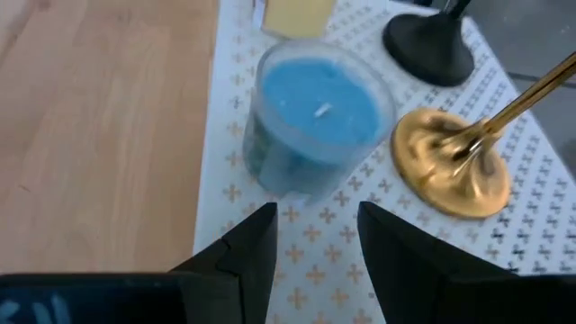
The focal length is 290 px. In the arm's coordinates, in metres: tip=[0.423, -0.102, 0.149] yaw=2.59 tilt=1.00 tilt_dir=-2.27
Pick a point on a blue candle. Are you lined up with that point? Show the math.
Blue candle: pixel (315, 121)
Spot straight below the gripper: (308, 225)
Gap right in the picture: about -0.008 m (measured parallel to the ground, though from here the point appears right of the landing spot)
Gap up in the picture: about 0.020 m
Picture right, in the arm's axes = (cos(yaw), sin(yaw)) = (cos(2.59), sin(2.59)) = (-0.852, 0.524)
Picture up, in the arm's axes = (-sin(yaw), cos(yaw)) = (-0.524, -0.852)
Move = gap right * picture right + gap up * picture up = -0.008 * (-0.852, 0.524) + 0.020 * (-0.524, -0.852) = (-0.004, -0.021) m
Goal = tip + move = (0.423, -0.102) + (-0.004, -0.021) = (0.419, -0.123) m
Length of the move = sqrt((-0.004)^2 + (-0.021)^2) = 0.021 m
Lined up (within 0.02 m)? 0.021 >= 0.02, so no
